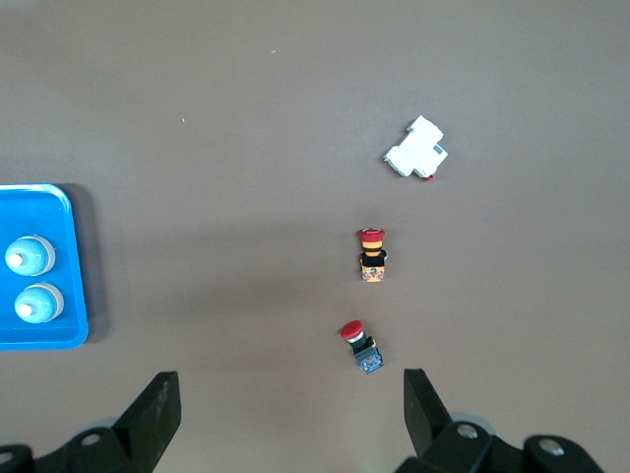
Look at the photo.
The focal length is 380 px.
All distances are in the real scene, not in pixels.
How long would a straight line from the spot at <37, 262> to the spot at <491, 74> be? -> about 73.4 cm
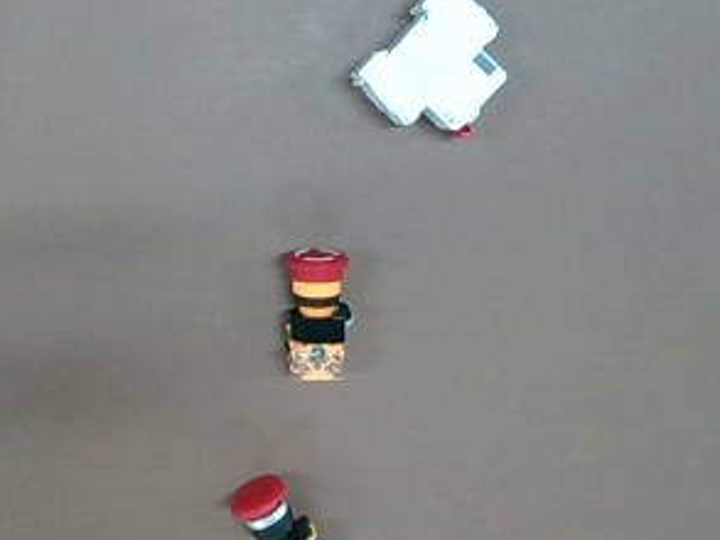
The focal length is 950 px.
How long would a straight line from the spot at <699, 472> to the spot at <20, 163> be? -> about 48.0 cm
